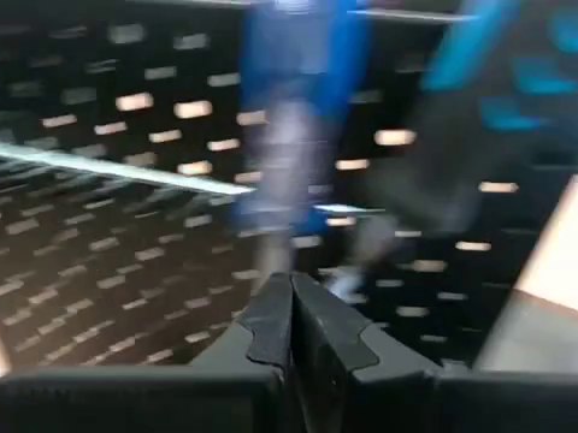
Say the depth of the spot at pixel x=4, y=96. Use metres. 0.161 metres
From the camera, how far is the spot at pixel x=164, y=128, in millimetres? 155 millimetres
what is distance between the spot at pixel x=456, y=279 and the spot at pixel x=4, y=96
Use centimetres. 21.0 centimetres
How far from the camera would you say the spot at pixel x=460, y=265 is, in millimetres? 160 millimetres
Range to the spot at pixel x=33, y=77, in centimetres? 15.4 centimetres
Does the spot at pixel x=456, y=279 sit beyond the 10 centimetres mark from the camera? Yes
